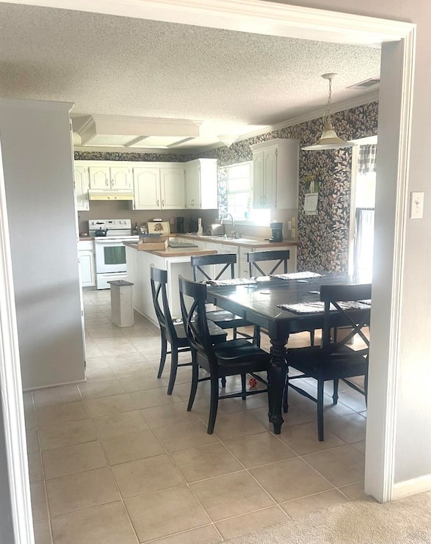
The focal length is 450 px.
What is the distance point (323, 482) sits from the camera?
7.75ft

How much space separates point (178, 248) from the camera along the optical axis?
5492mm

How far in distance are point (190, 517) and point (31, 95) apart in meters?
3.92

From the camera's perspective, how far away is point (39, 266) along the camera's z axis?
3468 millimetres

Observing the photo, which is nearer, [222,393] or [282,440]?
[282,440]

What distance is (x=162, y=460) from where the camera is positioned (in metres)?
2.58

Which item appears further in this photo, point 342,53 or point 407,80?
point 342,53

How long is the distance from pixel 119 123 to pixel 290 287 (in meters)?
3.17

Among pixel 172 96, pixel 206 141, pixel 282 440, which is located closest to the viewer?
pixel 282 440

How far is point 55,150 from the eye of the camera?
11.2ft

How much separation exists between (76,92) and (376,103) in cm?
285

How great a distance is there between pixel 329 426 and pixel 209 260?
6.22 feet

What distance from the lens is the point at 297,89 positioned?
4086 mm

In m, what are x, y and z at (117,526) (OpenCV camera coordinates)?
(-0.45, 1.17, 2.07)

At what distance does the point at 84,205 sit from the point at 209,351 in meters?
5.73

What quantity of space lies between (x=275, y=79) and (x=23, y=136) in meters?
2.09

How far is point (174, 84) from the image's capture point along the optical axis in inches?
152

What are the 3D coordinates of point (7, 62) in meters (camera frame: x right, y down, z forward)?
(-1.51, -1.53, 3.21)

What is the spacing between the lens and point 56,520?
2.11m

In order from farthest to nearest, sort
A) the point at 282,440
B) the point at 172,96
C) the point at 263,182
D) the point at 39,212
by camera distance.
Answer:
the point at 263,182 → the point at 172,96 → the point at 39,212 → the point at 282,440

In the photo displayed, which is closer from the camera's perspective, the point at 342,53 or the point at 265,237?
the point at 342,53

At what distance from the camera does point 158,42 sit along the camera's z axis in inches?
111

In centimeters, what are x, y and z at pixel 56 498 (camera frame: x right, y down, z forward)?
(-80, 114, 227)
